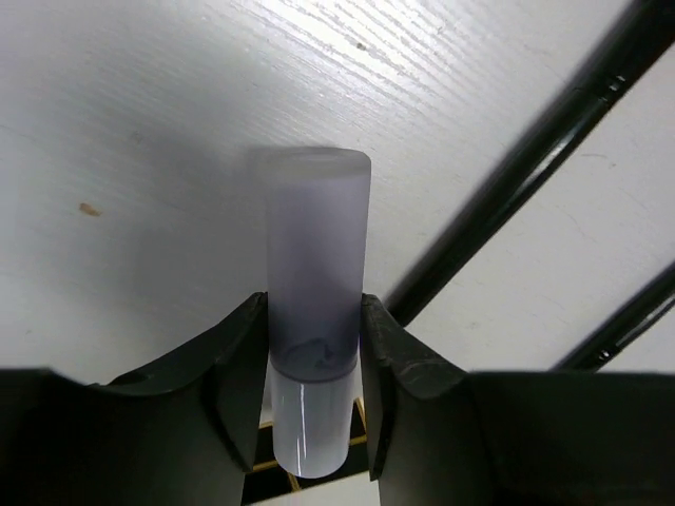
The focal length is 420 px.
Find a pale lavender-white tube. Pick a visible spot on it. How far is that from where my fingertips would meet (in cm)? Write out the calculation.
Where the fingertips would meet: pixel (314, 303), depth ≈ 14.9 cm
Pale lavender-white tube: pixel (317, 185), depth ≈ 11.4 cm
Ahead = object depth − fingertip depth = 11.4 − 14.9 = -3.5 cm
Right of the fingertips ≈ 0.2 cm
Down from the fingertips ≈ -3.6 cm
Distance = √(ahead² + right² + down²) = √((-3.5)² + 0.2² + (-3.6)²) = 5.0 cm
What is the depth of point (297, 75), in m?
0.128
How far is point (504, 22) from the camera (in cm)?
13.1
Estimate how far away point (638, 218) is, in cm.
17.4
